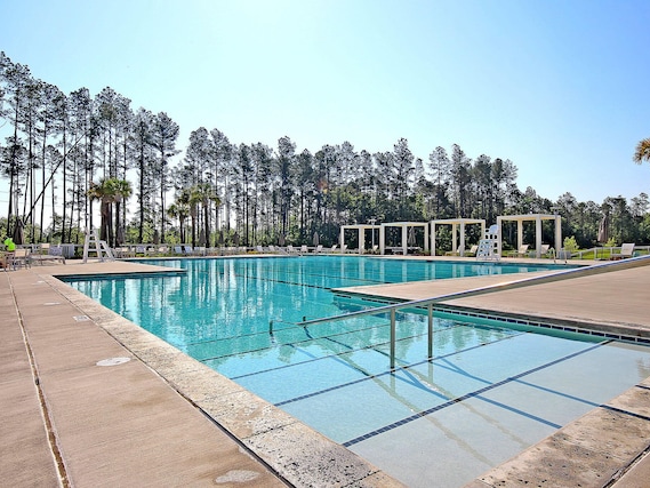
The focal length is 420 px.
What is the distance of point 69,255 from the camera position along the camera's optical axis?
22.8m

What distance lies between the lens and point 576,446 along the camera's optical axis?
188cm

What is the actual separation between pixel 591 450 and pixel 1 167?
3543cm

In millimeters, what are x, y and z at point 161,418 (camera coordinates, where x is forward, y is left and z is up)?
(2115, 830, -888)

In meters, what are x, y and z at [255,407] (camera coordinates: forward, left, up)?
(2.32, 0.39, -0.91)

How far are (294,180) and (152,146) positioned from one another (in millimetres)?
13984

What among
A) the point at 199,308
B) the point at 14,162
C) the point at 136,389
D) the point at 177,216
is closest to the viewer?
the point at 136,389

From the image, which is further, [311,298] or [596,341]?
[311,298]

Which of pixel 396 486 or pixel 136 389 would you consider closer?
pixel 396 486

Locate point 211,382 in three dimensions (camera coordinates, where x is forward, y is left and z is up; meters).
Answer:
(2.75, 0.75, -0.91)

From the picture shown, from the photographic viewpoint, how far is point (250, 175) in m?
42.0

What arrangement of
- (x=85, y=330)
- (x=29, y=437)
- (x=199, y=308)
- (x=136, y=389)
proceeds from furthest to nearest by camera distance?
(x=199, y=308) > (x=85, y=330) > (x=136, y=389) > (x=29, y=437)

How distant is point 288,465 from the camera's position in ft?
5.40

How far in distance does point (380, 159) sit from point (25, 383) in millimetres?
44059

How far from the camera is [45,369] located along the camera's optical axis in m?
2.99

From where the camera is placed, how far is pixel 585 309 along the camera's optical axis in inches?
227

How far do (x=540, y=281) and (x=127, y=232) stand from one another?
45.2m

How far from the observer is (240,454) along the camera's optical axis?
174cm

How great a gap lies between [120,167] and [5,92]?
9687mm

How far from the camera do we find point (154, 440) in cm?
186

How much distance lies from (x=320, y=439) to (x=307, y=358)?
2.78 meters

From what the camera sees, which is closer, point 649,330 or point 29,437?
point 29,437

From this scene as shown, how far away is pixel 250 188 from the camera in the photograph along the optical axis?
140 ft
